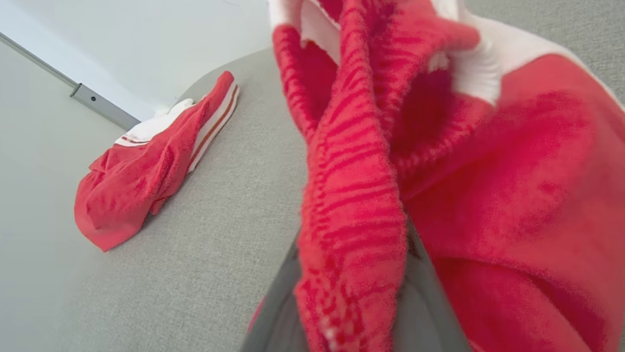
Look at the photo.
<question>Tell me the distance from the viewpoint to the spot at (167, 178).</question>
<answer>Maybe 402 millimetres.</answer>
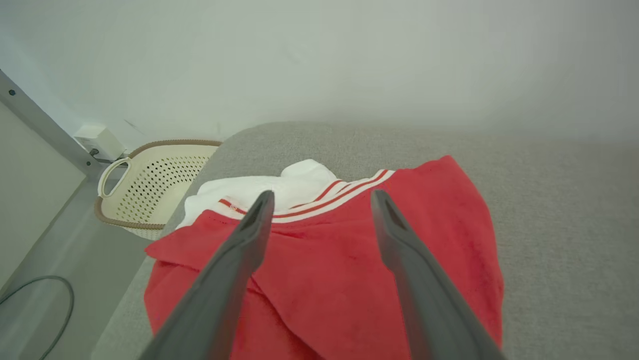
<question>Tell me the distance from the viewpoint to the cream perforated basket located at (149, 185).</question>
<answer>Maybe 620 millimetres.</answer>
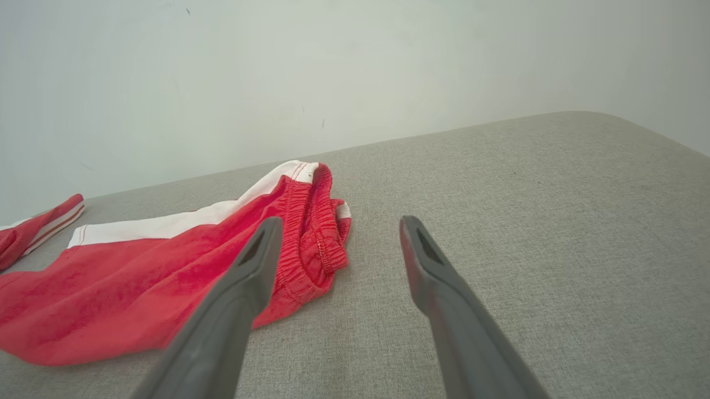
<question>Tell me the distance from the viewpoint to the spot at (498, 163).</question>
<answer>Maybe 318 millimetres.</answer>
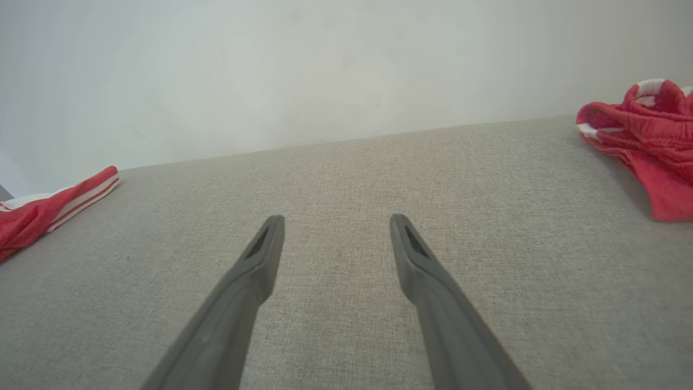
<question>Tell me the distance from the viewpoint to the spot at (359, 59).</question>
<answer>Maybe 424 millimetres.</answer>
